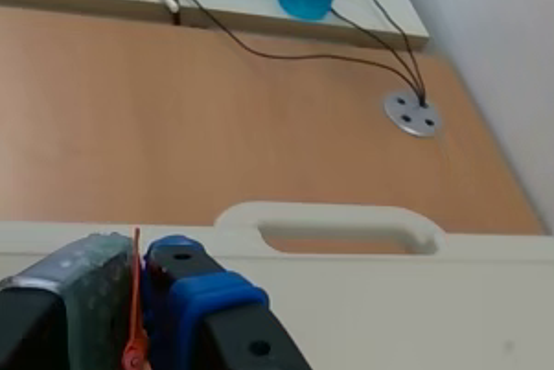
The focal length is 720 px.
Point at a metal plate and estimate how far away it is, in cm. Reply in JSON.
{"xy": [422, 120], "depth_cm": 82.1}
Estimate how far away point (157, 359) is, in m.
0.12
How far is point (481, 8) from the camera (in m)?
0.87
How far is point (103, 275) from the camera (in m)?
0.11
